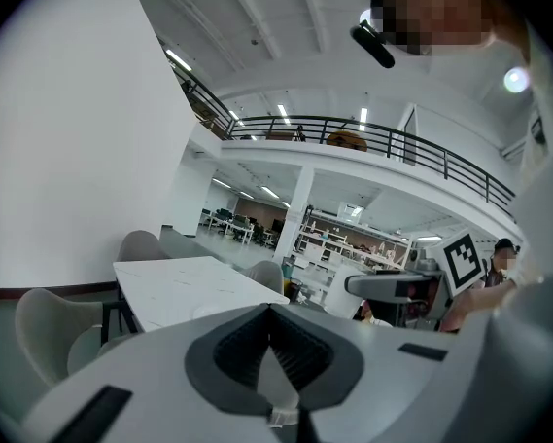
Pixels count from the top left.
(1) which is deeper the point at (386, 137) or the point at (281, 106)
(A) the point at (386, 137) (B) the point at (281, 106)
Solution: (B)
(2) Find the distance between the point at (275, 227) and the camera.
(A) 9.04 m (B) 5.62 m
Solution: (B)
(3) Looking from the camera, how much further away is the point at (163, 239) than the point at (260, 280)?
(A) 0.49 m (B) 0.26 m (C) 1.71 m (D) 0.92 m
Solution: (C)
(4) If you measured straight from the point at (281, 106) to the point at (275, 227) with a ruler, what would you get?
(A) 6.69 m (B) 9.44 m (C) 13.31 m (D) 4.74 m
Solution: (D)
